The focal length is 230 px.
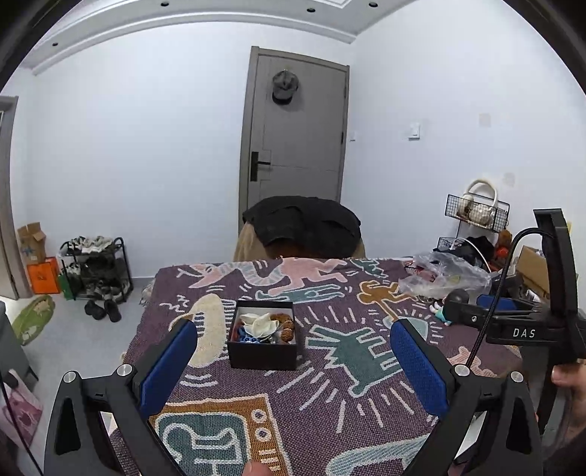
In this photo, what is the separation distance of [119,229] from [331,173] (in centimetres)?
188.5

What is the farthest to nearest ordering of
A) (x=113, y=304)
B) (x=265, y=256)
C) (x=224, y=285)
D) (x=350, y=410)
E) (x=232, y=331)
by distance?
(x=113, y=304)
(x=265, y=256)
(x=224, y=285)
(x=232, y=331)
(x=350, y=410)

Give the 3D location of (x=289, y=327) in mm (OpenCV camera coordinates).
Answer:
(-5, 139, 342)

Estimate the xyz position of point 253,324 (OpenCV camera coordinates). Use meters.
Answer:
(-0.062, 0.134, 0.338)

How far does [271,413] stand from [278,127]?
1832mm

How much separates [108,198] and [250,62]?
5.176 ft

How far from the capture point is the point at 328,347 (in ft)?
1.234

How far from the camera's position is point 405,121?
1.170 m

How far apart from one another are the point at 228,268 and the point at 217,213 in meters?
1.262

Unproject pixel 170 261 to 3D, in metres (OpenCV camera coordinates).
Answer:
(-1.046, 0.186, 1.763)

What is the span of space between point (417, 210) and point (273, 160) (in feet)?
3.736

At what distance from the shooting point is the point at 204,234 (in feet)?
5.884

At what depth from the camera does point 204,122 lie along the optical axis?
151.8 cm

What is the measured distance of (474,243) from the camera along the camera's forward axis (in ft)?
2.332

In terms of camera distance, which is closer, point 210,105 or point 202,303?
point 202,303

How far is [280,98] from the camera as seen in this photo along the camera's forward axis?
1.542 meters

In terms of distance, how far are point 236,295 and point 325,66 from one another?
2016mm

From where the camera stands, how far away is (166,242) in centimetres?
170.3

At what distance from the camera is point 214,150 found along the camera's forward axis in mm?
1615

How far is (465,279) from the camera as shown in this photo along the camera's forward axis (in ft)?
1.619

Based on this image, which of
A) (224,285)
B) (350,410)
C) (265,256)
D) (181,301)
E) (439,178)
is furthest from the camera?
(439,178)

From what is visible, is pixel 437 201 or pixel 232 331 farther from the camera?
pixel 437 201

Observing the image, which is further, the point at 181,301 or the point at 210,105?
the point at 210,105
